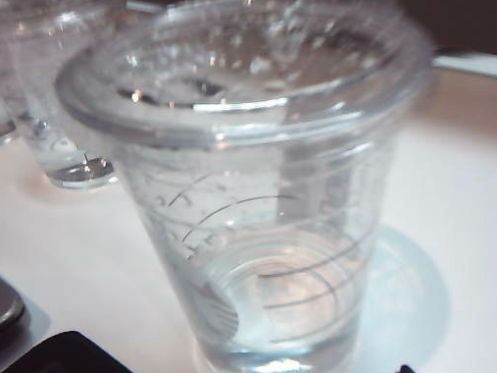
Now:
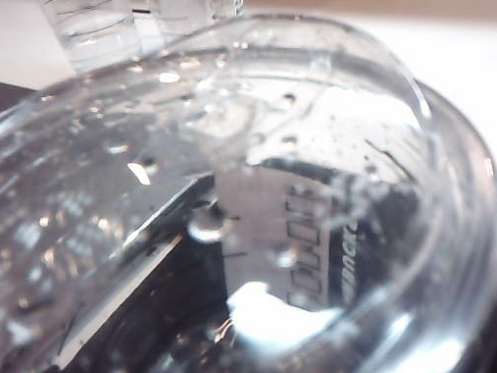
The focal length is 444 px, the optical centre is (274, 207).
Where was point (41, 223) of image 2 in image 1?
out of view
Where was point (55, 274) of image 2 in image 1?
out of view
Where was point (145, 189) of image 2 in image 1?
out of view
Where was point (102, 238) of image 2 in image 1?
out of view
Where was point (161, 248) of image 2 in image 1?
out of view
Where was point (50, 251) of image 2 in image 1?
out of view
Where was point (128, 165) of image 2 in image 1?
out of view
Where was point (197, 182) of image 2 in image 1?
out of view
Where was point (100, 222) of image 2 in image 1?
out of view
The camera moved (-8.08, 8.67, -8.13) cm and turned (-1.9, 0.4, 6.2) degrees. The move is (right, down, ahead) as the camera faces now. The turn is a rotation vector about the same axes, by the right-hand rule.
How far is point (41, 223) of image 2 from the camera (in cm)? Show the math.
Match in image 1: out of view, so can't triangulate
Depth ≈ 24.0 cm
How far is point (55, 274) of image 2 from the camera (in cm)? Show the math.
Match in image 1: out of view, so can't triangulate
Depth ≈ 21.6 cm
